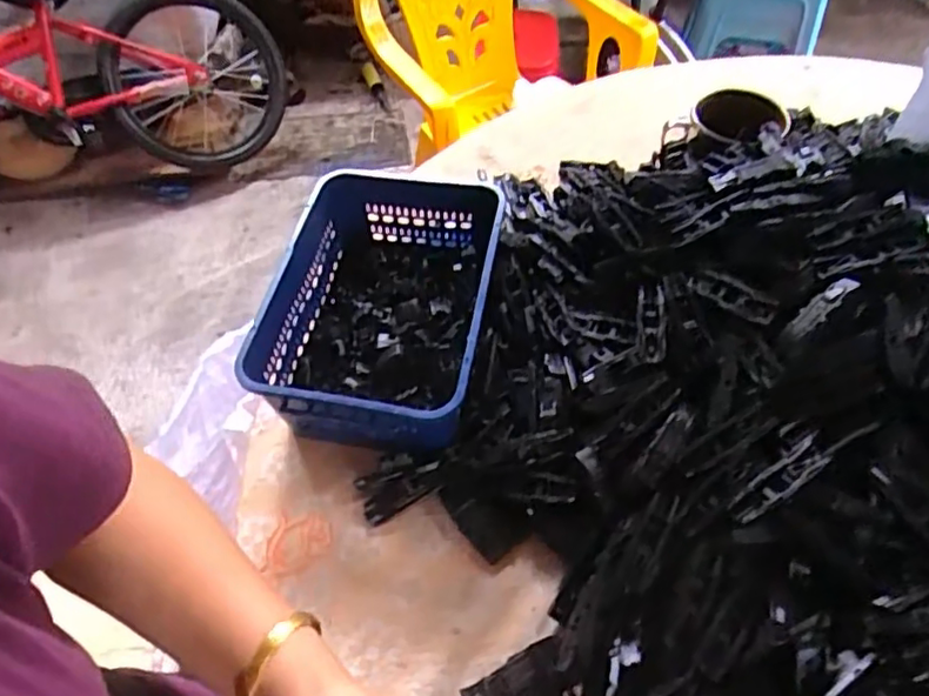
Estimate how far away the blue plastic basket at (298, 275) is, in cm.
59.9
